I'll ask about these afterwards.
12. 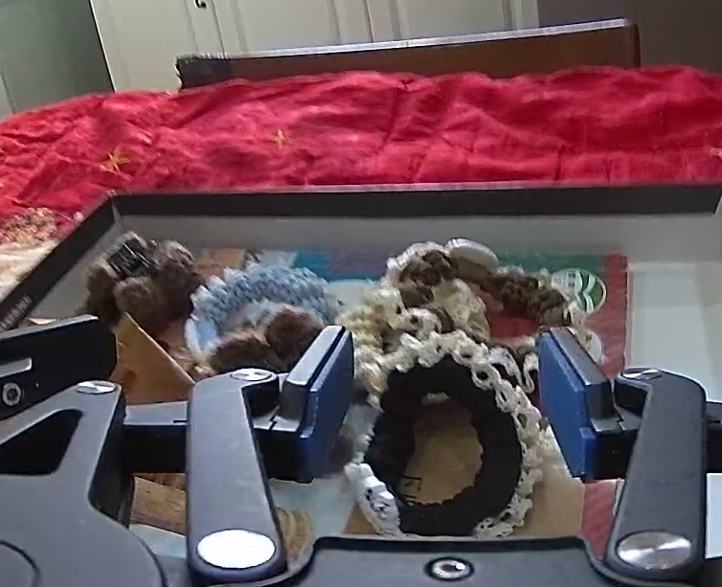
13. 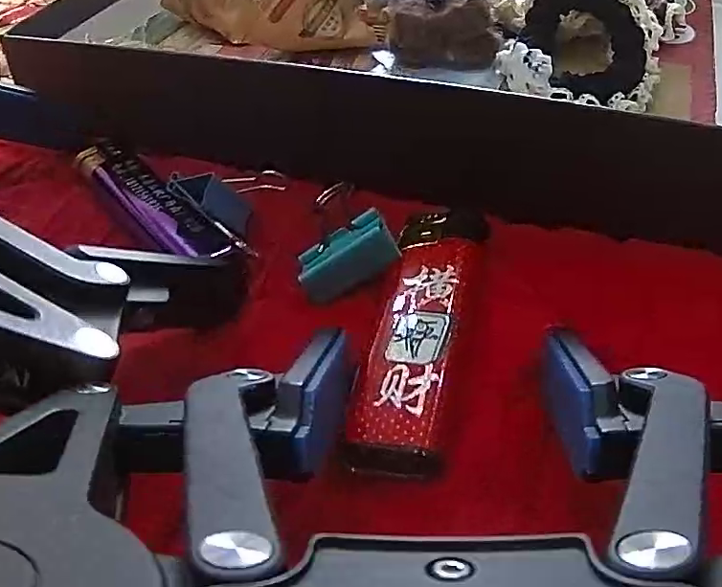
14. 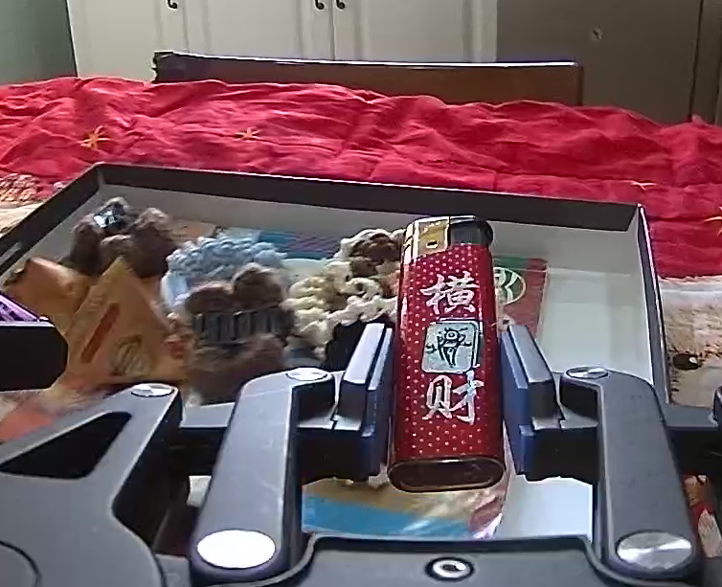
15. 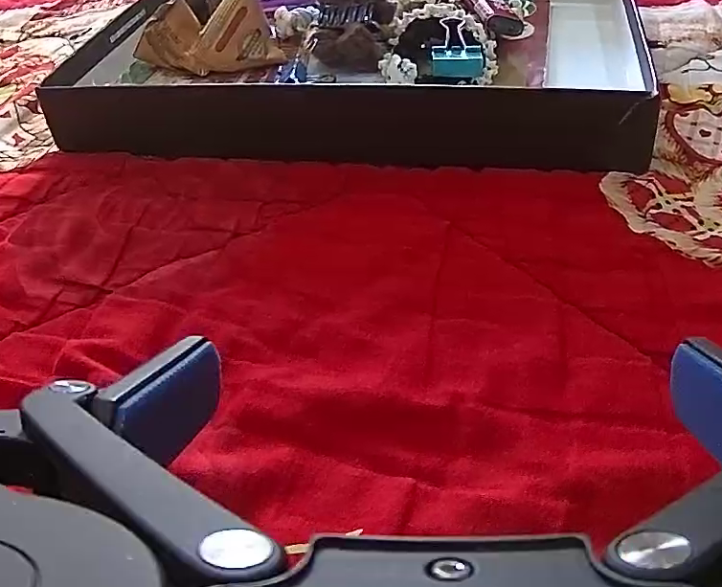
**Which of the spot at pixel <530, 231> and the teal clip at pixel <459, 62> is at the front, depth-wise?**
The spot at pixel <530, 231>.

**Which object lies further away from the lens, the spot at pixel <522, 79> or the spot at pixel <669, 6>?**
The spot at pixel <669, 6>.

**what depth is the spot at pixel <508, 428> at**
216 millimeters.

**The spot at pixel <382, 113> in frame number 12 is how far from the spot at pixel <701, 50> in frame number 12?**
957 millimeters.

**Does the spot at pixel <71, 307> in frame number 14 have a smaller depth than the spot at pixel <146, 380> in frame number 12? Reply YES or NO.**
NO.

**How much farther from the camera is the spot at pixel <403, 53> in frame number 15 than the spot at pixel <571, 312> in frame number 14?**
66 millimeters.

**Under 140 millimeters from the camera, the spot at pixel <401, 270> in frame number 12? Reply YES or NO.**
NO.

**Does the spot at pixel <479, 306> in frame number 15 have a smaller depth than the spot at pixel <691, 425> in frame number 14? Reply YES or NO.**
NO.

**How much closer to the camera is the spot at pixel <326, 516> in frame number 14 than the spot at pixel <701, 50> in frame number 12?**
911 millimeters.

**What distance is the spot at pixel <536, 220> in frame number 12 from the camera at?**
308 millimeters.

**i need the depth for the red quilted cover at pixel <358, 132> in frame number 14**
520 millimeters.

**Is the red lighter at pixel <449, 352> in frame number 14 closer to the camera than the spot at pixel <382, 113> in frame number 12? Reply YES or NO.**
YES.

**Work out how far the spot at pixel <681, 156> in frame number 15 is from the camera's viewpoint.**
314 millimeters.

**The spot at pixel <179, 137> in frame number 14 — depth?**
530 millimeters.

